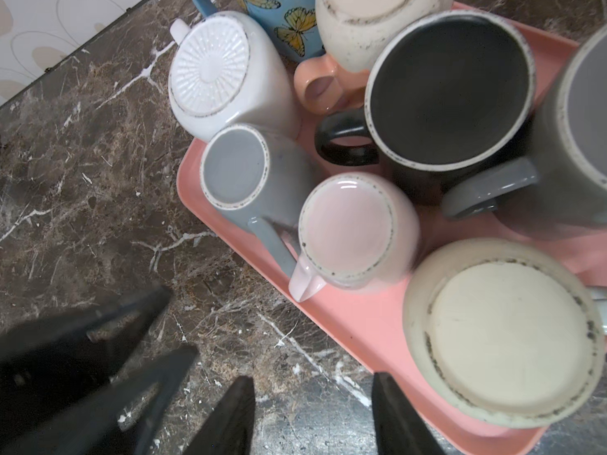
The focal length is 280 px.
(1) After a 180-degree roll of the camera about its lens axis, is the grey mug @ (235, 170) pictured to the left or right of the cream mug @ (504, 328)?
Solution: right
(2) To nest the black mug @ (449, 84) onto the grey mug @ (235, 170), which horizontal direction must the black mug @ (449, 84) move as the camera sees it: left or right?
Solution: left
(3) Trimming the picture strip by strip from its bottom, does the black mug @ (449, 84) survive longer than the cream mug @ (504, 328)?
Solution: yes
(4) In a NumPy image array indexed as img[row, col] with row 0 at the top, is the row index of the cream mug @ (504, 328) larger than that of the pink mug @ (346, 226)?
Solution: yes
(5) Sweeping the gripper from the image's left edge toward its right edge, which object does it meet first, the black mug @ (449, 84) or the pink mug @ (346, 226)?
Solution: the pink mug
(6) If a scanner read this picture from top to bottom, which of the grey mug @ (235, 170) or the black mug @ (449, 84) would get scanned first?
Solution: the black mug
